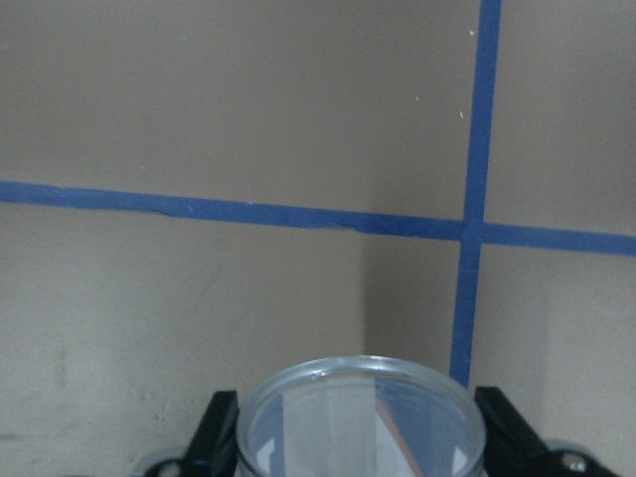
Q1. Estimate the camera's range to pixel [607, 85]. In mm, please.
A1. 222 millimetres

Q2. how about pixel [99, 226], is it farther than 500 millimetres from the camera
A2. Nope

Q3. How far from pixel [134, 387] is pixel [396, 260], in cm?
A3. 14.1 centimetres

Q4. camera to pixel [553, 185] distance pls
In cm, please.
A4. 22.4 centimetres

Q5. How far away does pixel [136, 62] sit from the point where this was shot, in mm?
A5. 217 millimetres

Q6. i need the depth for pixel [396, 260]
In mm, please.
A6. 224 millimetres

